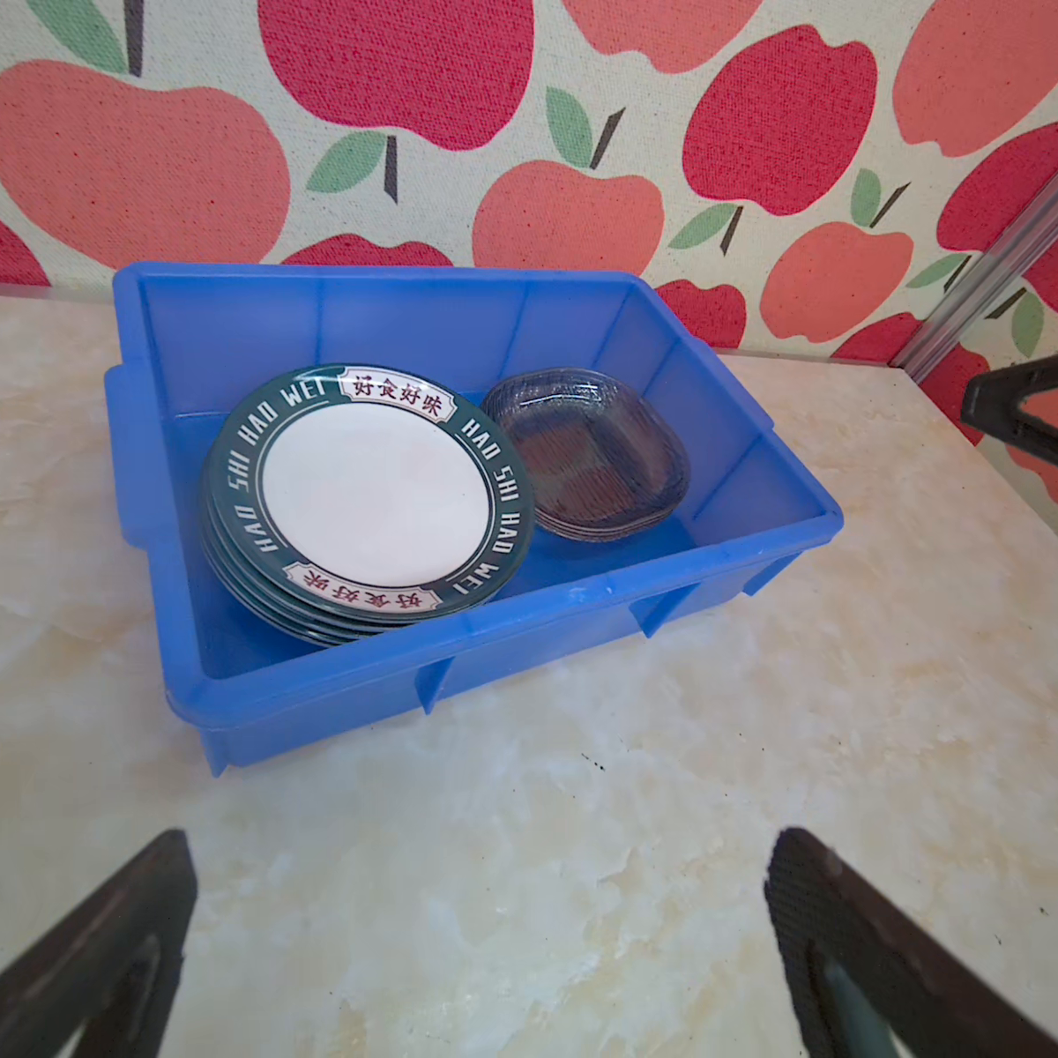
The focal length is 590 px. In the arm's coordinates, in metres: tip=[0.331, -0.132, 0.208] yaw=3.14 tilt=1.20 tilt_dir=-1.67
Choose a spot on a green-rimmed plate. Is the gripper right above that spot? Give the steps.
Green-rimmed plate: pixel (364, 479)
Going straight down, the gripper lands at: (359, 994)
Offset right in the image: about -0.030 m
Offset up in the image: about 0.236 m
Image right, in the arm's axes = (cos(yaw), sin(yaw)) = (cos(3.14), sin(3.14)) = (-1.000, 0.002)
Image up, in the arm's axes = (-sin(yaw), cos(yaw)) = (-0.002, -1.000)
Move = offset right * image right + offset up * image up = -0.030 * (-1.000, 0.002) + 0.236 * (-0.002, -1.000) = (0.030, -0.236) m
New position = tip + move = (0.331, -0.132) + (0.030, -0.236) = (0.361, -0.368) m
Distance to move = sqrt(0.030^2 + (-0.236)^2) = 0.238 m
Lined up (within 0.02 m)? 0.238 >= 0.02, so no
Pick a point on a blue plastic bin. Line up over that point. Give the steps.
Blue plastic bin: pixel (217, 324)
Going straight down, the gripper lands at: (359, 994)
Offset right in the image: about -0.126 m
Offset up in the image: about 0.284 m
Image right, in the arm's axes = (cos(yaw), sin(yaw)) = (cos(3.14), sin(3.14)) = (-1.000, 0.002)
Image up, in the arm's axes = (-sin(yaw), cos(yaw)) = (-0.002, -1.000)
Move = offset right * image right + offset up * image up = -0.126 * (-1.000, 0.002) + 0.284 * (-0.002, -1.000) = (0.125, -0.284) m
New position = tip + move = (0.331, -0.132) + (0.125, -0.284) = (0.456, -0.416) m
Distance to move = sqrt(0.125^2 + (-0.284)^2) = 0.310 m
Lined up before the move (within 0.02 m)? 0.310 >= 0.02, so no
